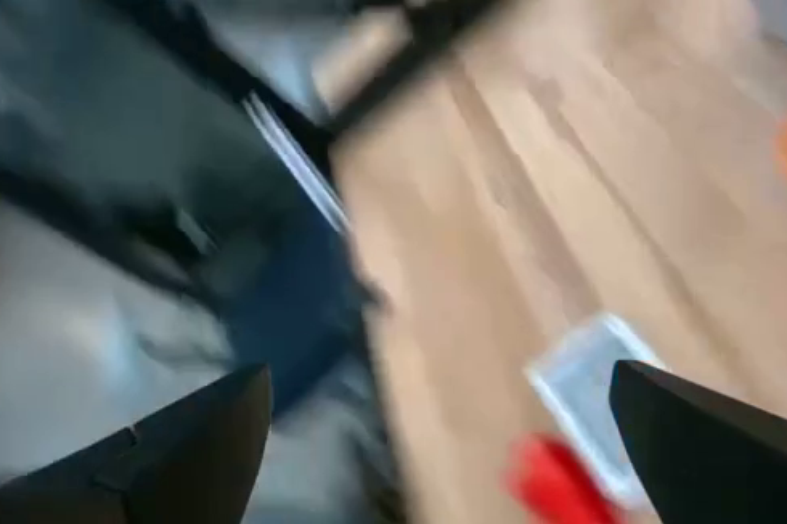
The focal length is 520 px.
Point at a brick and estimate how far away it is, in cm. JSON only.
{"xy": [564, 492], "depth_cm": 27.9}
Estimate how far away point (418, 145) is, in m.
0.529
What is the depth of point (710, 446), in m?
0.077
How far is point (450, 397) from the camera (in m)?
0.389
